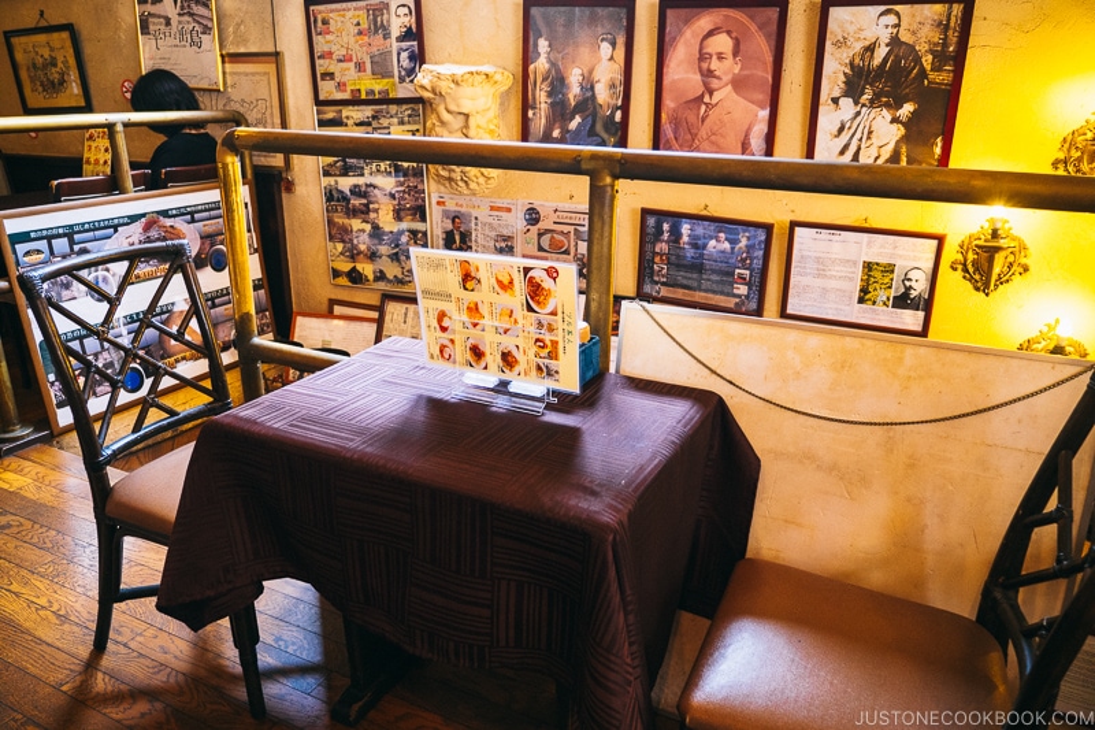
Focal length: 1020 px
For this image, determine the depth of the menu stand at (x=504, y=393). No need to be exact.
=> 180 cm
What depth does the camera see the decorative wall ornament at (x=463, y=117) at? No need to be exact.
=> 347 cm
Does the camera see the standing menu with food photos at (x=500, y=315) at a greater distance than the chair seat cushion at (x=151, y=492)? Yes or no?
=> no
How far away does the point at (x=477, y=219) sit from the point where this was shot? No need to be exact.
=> 378 cm
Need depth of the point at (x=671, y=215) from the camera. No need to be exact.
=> 340 cm
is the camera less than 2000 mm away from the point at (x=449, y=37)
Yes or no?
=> no
